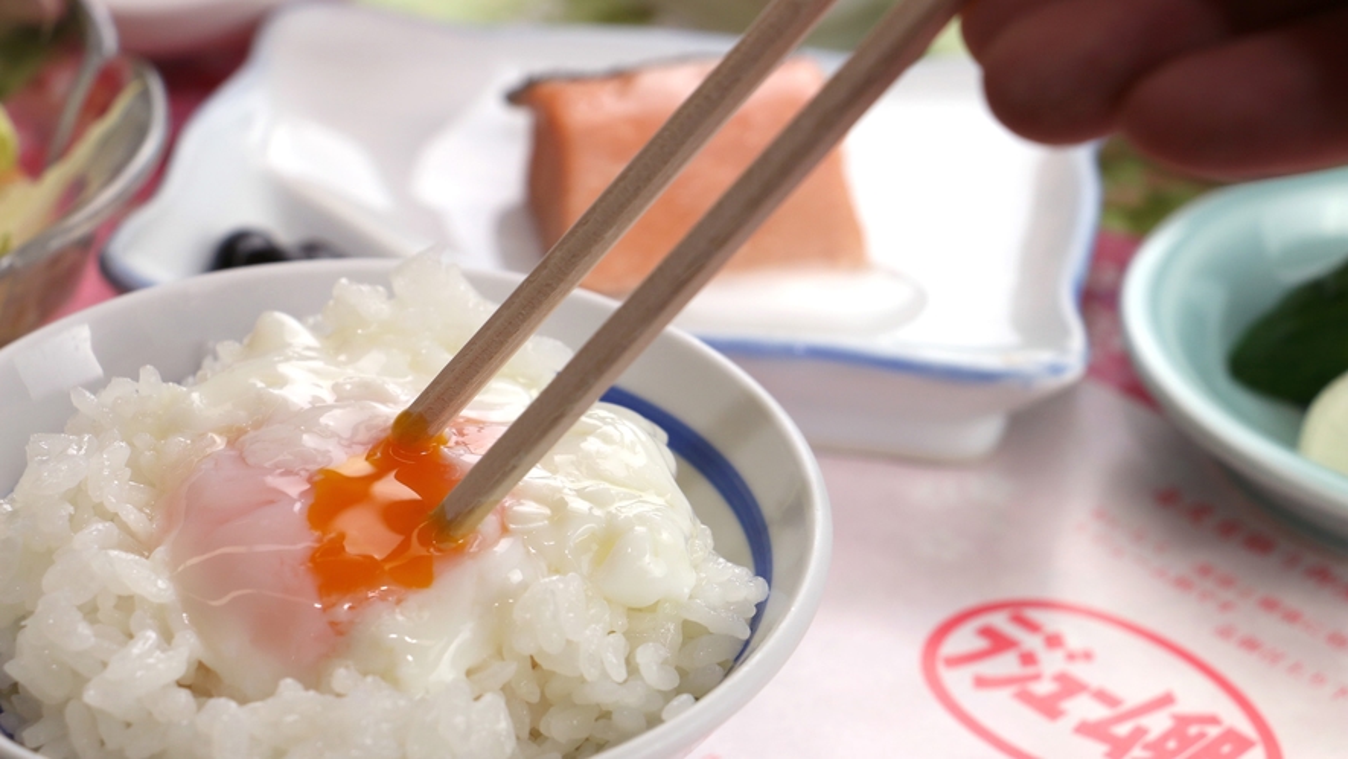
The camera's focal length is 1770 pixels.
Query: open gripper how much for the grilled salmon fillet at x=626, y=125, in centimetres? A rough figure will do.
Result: 6
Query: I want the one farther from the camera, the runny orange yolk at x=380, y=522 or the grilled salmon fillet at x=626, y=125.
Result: grilled salmon fillet
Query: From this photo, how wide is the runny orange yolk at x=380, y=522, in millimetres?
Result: 25
